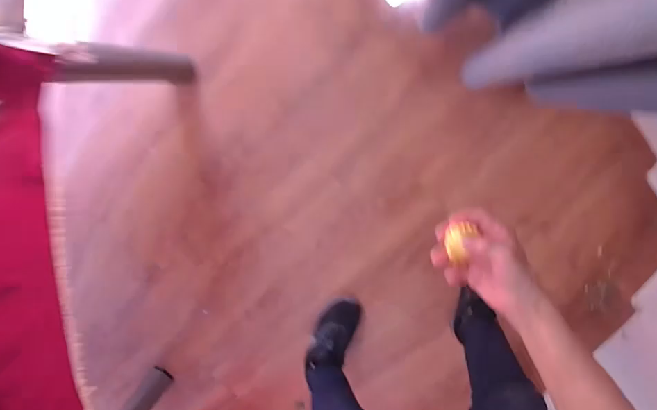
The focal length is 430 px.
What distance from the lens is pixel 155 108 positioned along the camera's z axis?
3.049ft

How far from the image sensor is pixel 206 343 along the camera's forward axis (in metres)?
1.110

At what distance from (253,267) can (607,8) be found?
36.00 inches

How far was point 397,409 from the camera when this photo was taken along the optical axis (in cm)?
104.2

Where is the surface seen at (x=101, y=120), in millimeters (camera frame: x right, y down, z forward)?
(-578, -197, 950)

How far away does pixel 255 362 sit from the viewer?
3.658 feet

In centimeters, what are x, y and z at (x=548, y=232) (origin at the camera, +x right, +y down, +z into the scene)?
(49.5, 6.9, 87.6)

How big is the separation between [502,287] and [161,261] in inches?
34.27

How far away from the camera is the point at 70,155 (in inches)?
38.69

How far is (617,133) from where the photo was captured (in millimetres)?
743

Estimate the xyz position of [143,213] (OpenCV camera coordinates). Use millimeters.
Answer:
(-467, 28, 1005)

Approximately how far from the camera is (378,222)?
932 mm

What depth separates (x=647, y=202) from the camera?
2.506 feet

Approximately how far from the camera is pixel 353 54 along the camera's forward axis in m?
0.848
